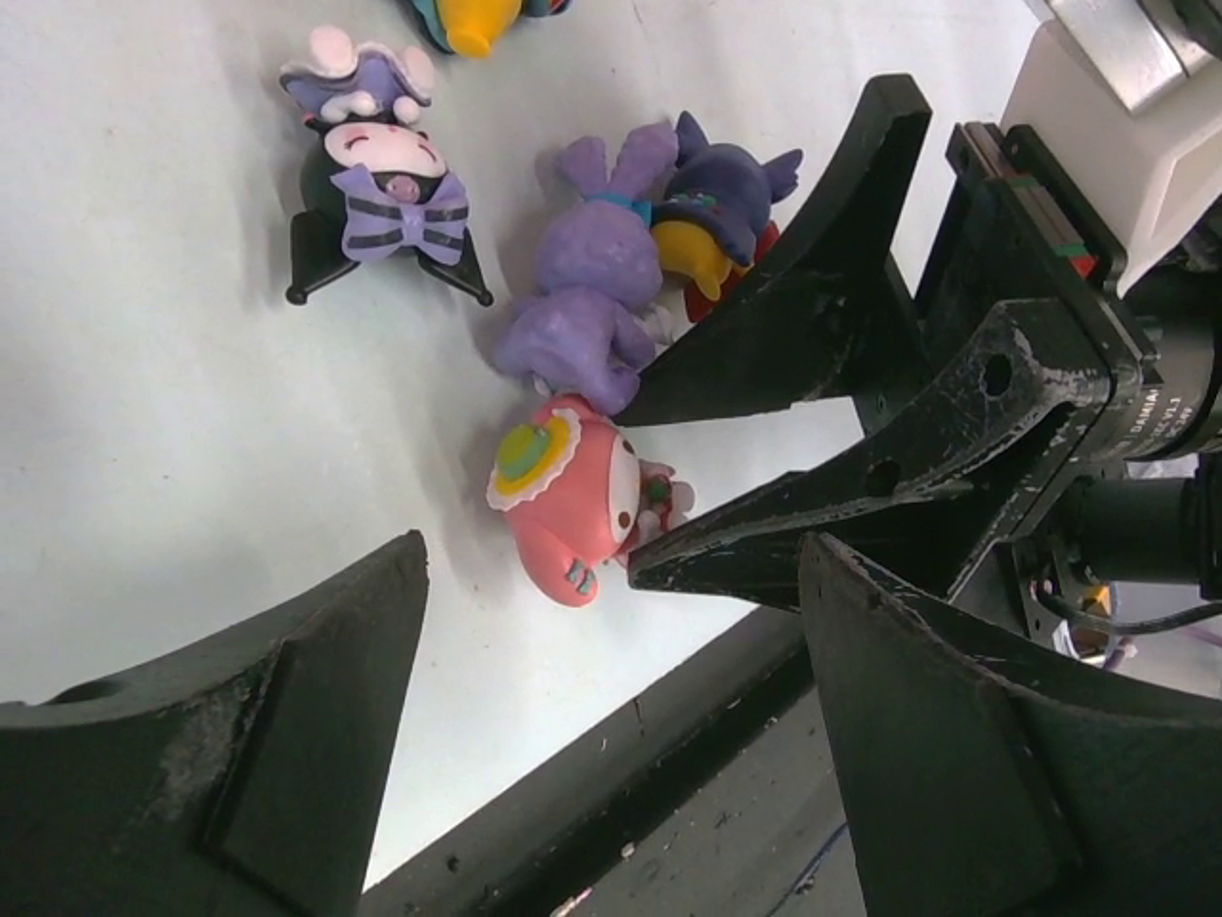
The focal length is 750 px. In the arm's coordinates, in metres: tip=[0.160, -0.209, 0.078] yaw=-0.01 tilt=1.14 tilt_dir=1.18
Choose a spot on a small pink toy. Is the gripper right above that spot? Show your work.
Small pink toy: pixel (569, 486)
Spot straight below the gripper: (444, 554)
Gap right in the picture ≈ 0.018 m
Gap up in the picture ≈ 0.017 m
Picture right, in the arm's axes = (cos(yaw), sin(yaw)) = (cos(-0.01), sin(-0.01)) = (1.000, -0.010)
Picture up, in the arm's axes = (-sin(yaw), cos(yaw)) = (0.010, 1.000)
Move = gap right * picture right + gap up * picture up = 0.018 * (1.000, -0.010) + 0.017 * (0.010, 1.000) = (0.018, 0.017) m
New position = tip + move = (0.160, -0.209) + (0.018, 0.017) = (0.178, -0.192) m
Length of the move = sqrt(0.018^2 + 0.017^2) = 0.025 m
Lined up (within 0.02 m)? 0.025 >= 0.02, so no
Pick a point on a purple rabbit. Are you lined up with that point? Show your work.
Purple rabbit: pixel (575, 335)
Spot straight below the gripper: (444, 554)
Gap right in the picture ≈ 0.018 m
Gap up in the picture ≈ 0.057 m
Picture right, in the arm's axes = (cos(yaw), sin(yaw)) = (cos(-0.01), sin(-0.01)) = (1.000, -0.010)
Picture up, in the arm's axes = (-sin(yaw), cos(yaw)) = (0.010, 1.000)
Move = gap right * picture right + gap up * picture up = 0.018 * (1.000, -0.010) + 0.057 * (0.010, 1.000) = (0.019, 0.057) m
New position = tip + move = (0.160, -0.209) + (0.019, 0.057) = (0.179, -0.152) m
Length of the move = sqrt(0.019^2 + 0.057^2) = 0.060 m
Lined up (within 0.02 m)? 0.060 >= 0.02, so no
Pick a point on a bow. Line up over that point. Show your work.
Bow: pixel (379, 228)
Spot straight below the gripper: (444, 554)
Gap right in the picture ≈ -0.035 m
Gap up in the picture ≈ 0.072 m
Picture right, in the arm's axes = (cos(yaw), sin(yaw)) = (cos(-0.01), sin(-0.01)) = (1.000, -0.010)
Picture up, in the arm's axes = (-sin(yaw), cos(yaw)) = (0.010, 1.000)
Move = gap right * picture right + gap up * picture up = -0.035 * (1.000, -0.010) + 0.072 * (0.010, 1.000) = (-0.034, 0.072) m
New position = tip + move = (0.160, -0.209) + (-0.034, 0.072) = (0.126, -0.137) m
Length of the move = sqrt((-0.034)^2 + 0.072^2) = 0.080 m
Lined up already (within 0.02 m)? 0.080 >= 0.02, so no
